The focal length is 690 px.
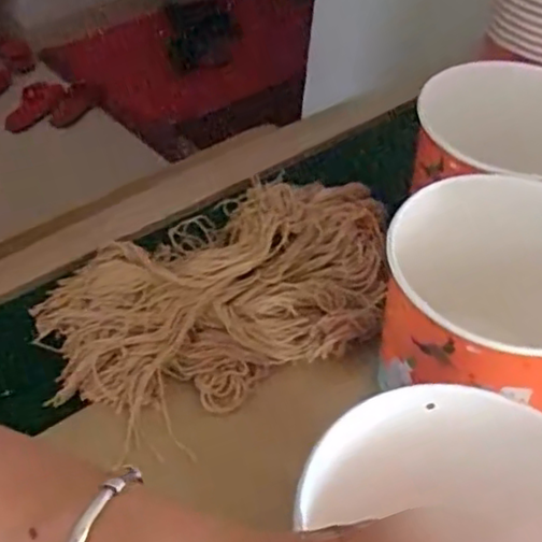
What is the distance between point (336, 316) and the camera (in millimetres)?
534

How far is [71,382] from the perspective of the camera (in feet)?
1.684

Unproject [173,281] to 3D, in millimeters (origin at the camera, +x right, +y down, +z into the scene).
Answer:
(-77, 9, 536)

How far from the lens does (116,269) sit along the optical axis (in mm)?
555

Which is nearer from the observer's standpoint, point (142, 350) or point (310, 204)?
point (142, 350)

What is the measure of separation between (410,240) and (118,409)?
24.2cm

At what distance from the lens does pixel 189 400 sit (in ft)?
1.649

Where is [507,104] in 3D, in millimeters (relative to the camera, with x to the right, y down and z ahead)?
(207, -146, 644)

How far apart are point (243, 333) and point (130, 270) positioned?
4.24 inches

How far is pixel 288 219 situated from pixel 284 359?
0.400 ft

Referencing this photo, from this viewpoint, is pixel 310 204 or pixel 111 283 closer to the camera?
pixel 111 283

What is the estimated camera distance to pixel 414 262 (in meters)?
0.499

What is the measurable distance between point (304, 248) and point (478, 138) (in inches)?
8.85

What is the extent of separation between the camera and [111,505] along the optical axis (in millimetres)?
264

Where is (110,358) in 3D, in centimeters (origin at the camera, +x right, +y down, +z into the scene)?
(-12.2, 6.7, 51.1)

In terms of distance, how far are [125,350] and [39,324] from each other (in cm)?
9.0

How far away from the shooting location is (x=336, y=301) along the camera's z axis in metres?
0.541

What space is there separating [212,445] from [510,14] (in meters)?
0.450

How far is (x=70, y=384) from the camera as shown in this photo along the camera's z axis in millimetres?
513

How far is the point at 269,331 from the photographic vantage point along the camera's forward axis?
528 mm
